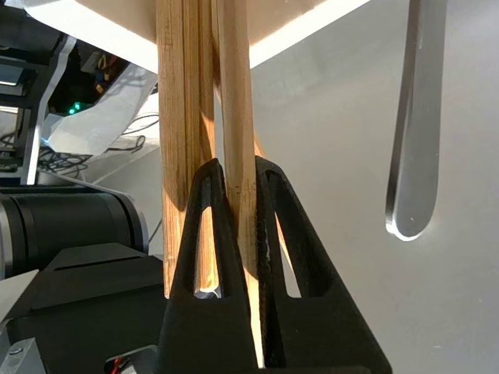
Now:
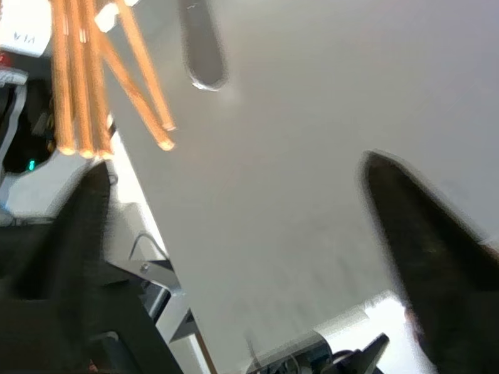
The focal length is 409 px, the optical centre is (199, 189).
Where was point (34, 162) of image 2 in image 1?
[80, 103]
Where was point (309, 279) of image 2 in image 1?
out of view
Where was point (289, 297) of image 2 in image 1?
out of view
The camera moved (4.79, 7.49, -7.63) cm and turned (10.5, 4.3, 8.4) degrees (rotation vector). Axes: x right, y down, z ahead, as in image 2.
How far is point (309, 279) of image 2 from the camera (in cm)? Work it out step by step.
Same point in image 1: out of view, so can't triangulate
Estimated depth: about 17.6 cm
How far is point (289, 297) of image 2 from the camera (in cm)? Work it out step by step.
Same point in image 1: out of view, so can't triangulate
Estimated depth: about 18.8 cm
